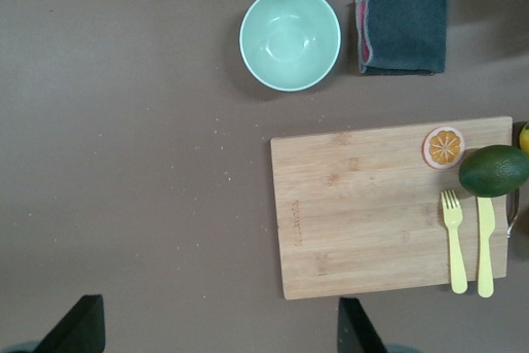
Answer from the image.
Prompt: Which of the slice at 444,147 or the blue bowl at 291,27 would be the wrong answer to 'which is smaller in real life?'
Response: the blue bowl

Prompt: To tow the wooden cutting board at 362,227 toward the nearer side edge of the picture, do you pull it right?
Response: yes

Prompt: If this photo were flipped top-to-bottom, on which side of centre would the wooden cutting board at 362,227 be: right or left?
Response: right

